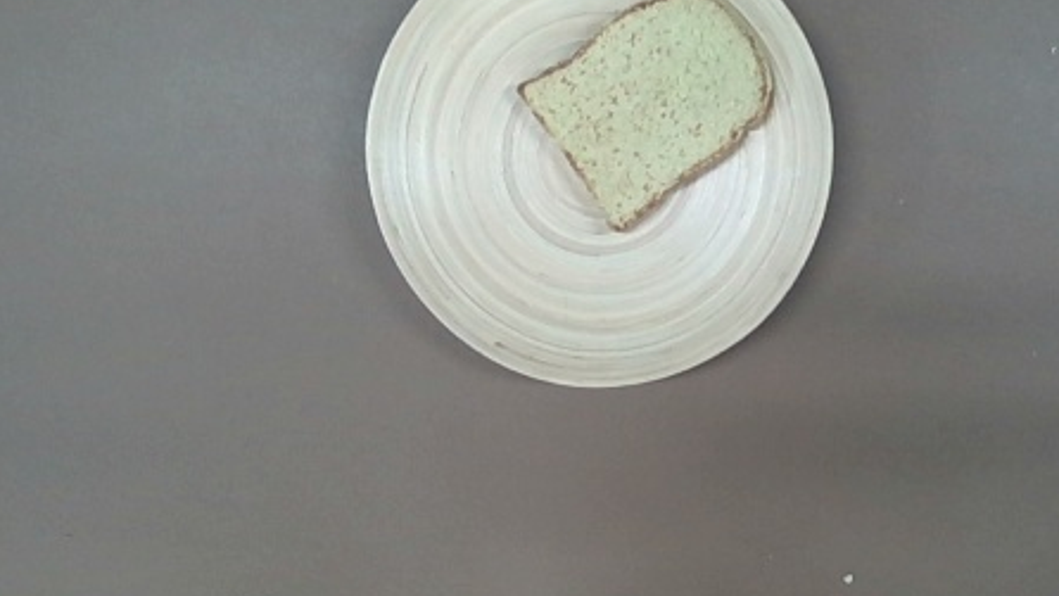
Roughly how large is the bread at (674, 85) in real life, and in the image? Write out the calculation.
Physical size ~ 14.4 cm
Opposite edges: (567, 163), (752, 29)
Size in pixels = sqrt((752 - 567)**2 + (163 - 29)**2) = 228 px
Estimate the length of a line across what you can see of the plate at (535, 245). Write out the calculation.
Physical size ~ 29.8 cm
Opposite edges: (366, 150), (832, 150)
Size in pixels = 832 - 366 = 466 px
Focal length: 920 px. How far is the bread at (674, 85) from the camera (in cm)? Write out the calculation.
Distance from the camera = focal length * physical size / size in pixels = 920 * 14.4 / 228 = 58.1 cm
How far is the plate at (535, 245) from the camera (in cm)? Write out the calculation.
Distance from the camera = focal length * physical size / size in pixels = 920 * 29.8 / 466 = 58.8 cm
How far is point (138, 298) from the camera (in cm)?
65.5
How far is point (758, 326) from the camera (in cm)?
64.9
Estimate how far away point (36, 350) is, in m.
0.663
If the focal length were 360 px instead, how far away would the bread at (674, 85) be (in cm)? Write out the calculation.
Distance from the camera = focal length * physical size / size in pixels = 360 * 14.4 / 228 = 22.7 cm
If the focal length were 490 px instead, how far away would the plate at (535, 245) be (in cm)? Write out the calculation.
Distance from the camera = focal length * physical size / size in pixels = 490 * 29.8 / 466 = 31.3 cm
